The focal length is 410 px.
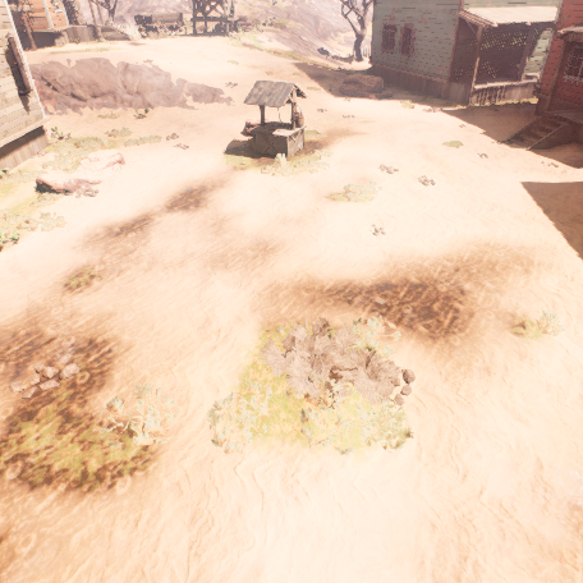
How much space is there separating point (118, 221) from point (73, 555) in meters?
7.69

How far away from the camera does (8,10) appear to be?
13.0 m

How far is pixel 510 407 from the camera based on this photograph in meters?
5.63

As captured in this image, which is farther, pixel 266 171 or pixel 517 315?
pixel 266 171

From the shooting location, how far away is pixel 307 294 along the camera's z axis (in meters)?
7.65

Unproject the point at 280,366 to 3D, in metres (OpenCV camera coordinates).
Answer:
(-0.14, 1.00, 5.78)

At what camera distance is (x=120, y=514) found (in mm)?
4840

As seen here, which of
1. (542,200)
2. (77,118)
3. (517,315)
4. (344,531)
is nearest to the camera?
(344,531)

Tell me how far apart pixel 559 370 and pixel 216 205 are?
8.56 meters

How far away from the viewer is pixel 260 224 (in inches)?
396

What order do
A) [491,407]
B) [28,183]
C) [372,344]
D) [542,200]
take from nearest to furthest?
[491,407]
[372,344]
[542,200]
[28,183]

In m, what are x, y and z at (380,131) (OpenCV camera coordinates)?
(3.67, -6.63, 16.09)

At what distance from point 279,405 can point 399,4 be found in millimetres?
24947

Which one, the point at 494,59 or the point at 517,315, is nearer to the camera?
the point at 517,315

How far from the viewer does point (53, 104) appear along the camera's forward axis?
19415 mm

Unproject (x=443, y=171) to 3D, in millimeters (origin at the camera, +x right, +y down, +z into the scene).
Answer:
(4734, -3757, 12265)

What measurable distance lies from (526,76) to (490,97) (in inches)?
137

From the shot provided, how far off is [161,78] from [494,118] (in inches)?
638

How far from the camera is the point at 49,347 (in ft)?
22.8

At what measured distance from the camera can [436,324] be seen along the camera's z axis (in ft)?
22.8

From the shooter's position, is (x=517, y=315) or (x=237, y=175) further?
(x=237, y=175)

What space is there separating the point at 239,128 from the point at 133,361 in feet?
43.5

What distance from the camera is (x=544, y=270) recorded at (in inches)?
317
